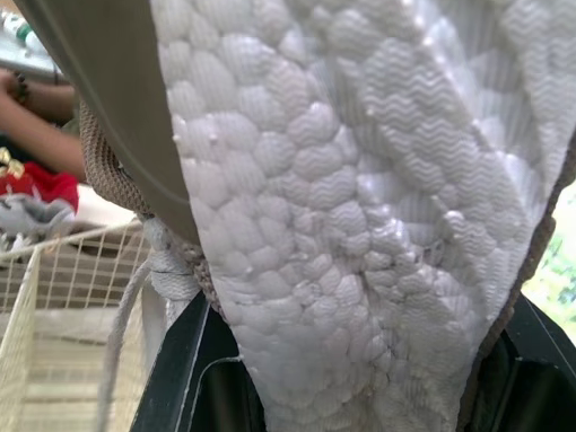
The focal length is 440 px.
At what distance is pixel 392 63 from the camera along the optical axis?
0.07 meters

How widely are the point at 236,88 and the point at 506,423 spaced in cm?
6.4

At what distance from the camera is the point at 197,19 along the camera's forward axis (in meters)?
0.07

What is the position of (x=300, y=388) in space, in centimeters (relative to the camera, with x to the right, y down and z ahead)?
(0.2, 2.6, 6.5)

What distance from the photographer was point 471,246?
56 mm

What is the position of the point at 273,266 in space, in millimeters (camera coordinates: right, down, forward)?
(-2, 7, 58)

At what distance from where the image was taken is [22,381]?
347mm

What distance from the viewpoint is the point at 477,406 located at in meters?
0.07

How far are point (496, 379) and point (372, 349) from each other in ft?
0.06

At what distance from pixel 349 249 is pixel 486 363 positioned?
29 mm

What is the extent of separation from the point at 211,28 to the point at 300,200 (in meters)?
0.03

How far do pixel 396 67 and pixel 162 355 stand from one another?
56mm

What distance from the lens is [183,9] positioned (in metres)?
0.07

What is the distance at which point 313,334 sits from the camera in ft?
0.20

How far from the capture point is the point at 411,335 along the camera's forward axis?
2.39 inches

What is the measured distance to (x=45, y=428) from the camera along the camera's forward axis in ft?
1.07

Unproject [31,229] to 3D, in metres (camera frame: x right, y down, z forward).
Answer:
(-0.263, 0.014, 0.468)

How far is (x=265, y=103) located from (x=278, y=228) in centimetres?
2.1
